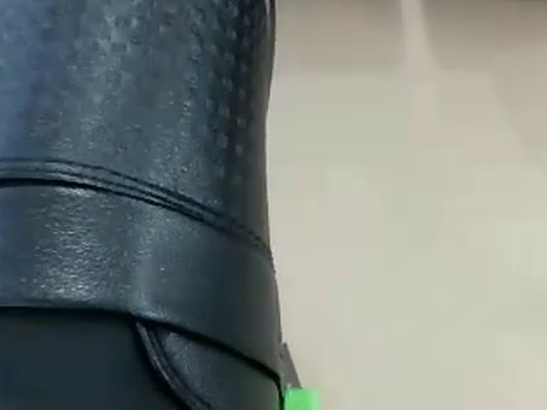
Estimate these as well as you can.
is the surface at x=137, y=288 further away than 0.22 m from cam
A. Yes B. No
B
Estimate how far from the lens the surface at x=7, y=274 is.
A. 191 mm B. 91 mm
B
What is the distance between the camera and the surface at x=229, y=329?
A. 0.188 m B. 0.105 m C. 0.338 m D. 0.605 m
B
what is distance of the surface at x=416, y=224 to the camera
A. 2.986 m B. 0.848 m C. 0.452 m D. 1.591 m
C
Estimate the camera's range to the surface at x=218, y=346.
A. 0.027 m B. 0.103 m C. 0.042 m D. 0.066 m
B
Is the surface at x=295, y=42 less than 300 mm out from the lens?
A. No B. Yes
A
